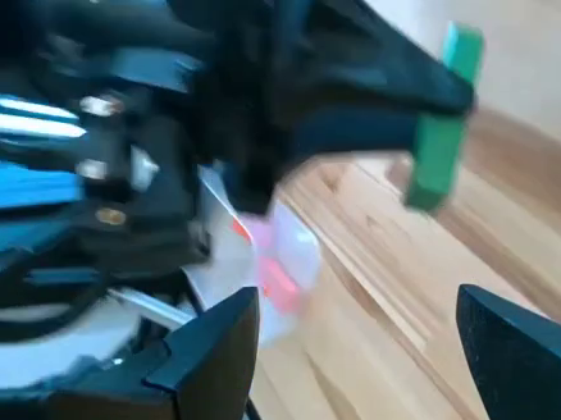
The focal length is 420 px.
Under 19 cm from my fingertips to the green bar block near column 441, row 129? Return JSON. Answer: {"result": true}
